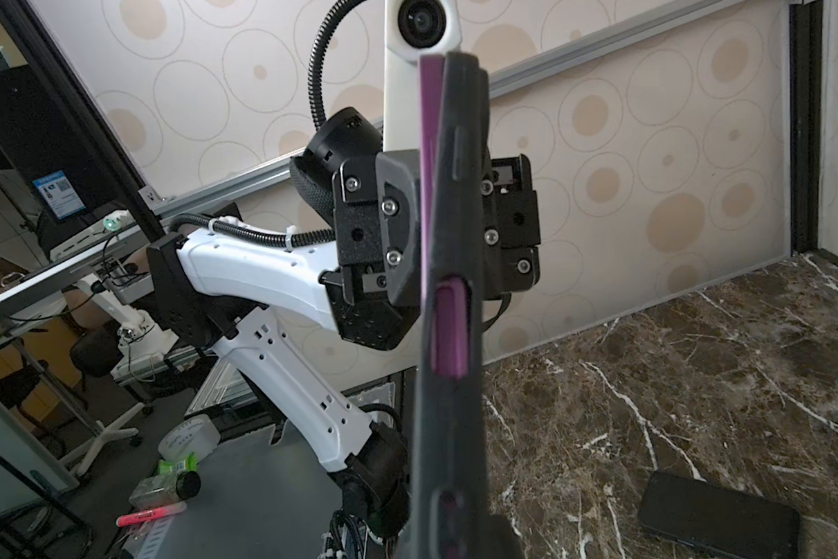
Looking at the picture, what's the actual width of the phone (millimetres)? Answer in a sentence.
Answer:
A grasp on the phone requires a jaw opening of about 70 mm.
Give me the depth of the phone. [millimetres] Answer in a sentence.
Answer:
The estimated depth of the phone from the camera is 475 mm.
